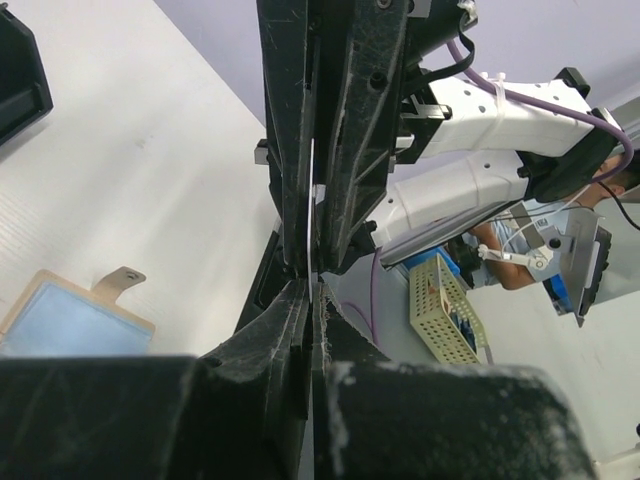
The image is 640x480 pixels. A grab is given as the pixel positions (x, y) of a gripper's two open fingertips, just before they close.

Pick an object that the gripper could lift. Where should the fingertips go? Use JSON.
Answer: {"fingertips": [[86, 270], [150, 292]]}

